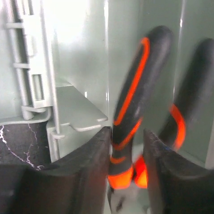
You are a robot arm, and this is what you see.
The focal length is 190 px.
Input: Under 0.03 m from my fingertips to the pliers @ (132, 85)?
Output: no
